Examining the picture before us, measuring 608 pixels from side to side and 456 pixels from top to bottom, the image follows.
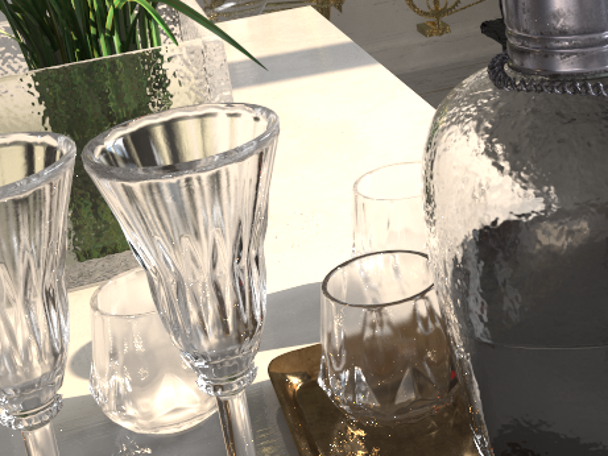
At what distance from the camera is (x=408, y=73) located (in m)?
3.14

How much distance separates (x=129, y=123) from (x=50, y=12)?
0.43m

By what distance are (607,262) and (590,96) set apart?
0.06 meters

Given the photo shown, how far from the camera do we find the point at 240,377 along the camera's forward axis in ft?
1.74

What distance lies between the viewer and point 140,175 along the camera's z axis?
0.46 meters

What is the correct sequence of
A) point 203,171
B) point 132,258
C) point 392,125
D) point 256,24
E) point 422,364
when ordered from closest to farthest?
1. point 203,171
2. point 422,364
3. point 132,258
4. point 392,125
5. point 256,24

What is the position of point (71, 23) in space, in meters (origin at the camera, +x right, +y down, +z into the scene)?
(-0.18, -0.16, 0.90)

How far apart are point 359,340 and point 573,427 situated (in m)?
0.19

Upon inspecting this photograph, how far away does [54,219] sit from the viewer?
0.49 metres

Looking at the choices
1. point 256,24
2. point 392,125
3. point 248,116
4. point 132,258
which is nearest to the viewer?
point 248,116

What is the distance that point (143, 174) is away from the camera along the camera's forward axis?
46 centimetres

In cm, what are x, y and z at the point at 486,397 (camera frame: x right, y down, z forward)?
(7, 7, 48)

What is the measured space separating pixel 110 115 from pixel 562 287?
1.68ft

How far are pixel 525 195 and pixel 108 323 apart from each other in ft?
1.05

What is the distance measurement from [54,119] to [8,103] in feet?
0.11

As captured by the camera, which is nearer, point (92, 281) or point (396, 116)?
point (92, 281)

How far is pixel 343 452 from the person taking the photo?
664 millimetres

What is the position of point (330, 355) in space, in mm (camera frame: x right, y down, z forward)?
(15, 69, 665)

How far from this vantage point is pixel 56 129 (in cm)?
87

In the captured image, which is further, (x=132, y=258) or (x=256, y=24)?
(x=256, y=24)

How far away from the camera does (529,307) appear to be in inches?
17.7

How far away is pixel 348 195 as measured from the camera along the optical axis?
1014 mm

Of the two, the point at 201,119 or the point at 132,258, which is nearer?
the point at 201,119
